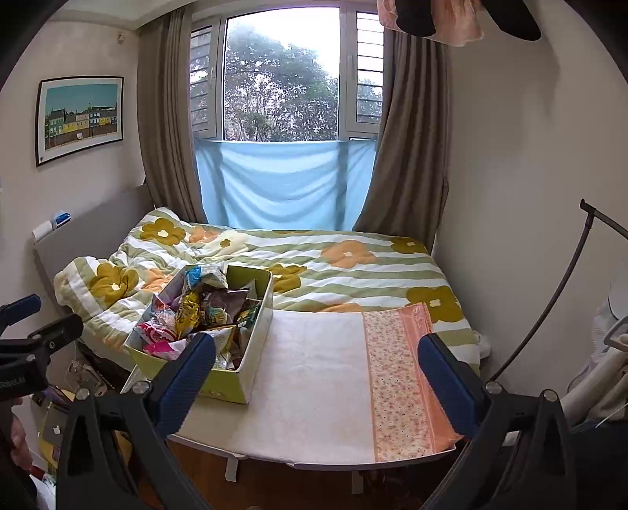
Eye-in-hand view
### Give an estimate of the distance between the surface at [349, 63] and the surface at [456, 261]. (in mm)
about 1485mm

### Give an estimate of the distance between the surface at [294, 268] and the surface at [281, 78]. (in mm)
about 1347mm

### Give an estimate of the distance between the surface at [471, 203] and the surface at [294, 122]. (in mm)
about 1258mm

### depth of the surface at [281, 78]
(in mm)
about 1302mm

